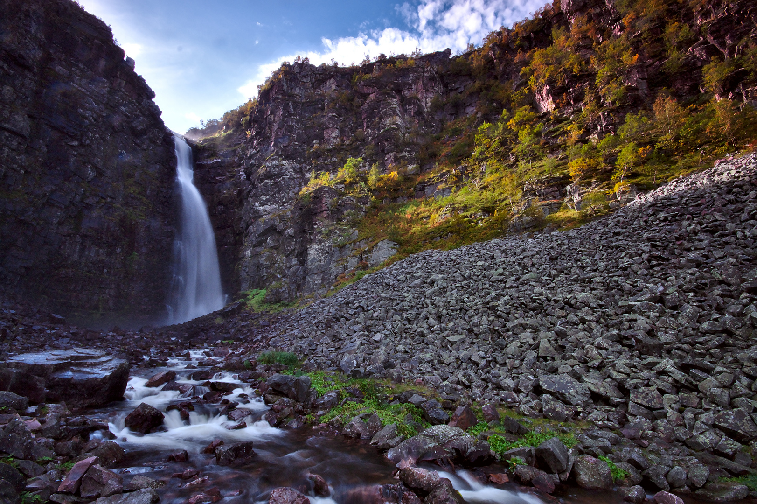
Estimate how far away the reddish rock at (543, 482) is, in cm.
459.8
